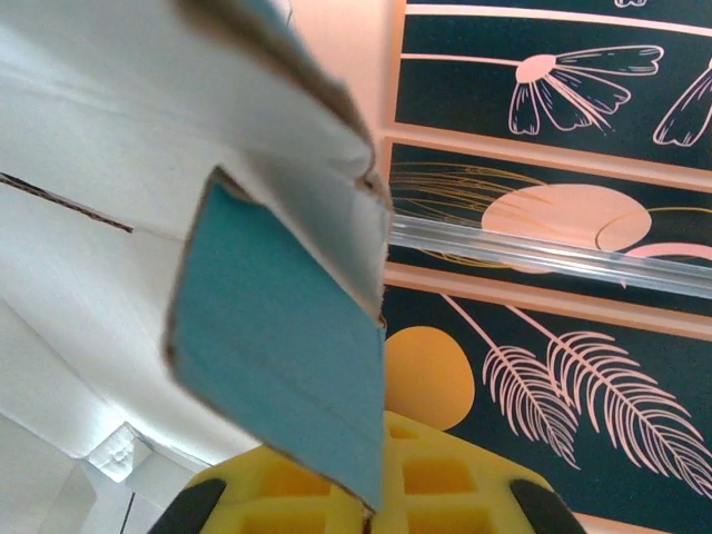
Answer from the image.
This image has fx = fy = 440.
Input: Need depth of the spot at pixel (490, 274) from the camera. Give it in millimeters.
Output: ~802 millimeters
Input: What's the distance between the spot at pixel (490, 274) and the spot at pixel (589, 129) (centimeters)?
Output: ~34.6 centimeters
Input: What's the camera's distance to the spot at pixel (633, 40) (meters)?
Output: ~0.388 meters
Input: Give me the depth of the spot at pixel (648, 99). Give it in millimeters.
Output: ~445 millimeters
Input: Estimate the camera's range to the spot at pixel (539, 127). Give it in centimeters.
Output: ~51.5 centimeters
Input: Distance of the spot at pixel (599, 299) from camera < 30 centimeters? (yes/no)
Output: no
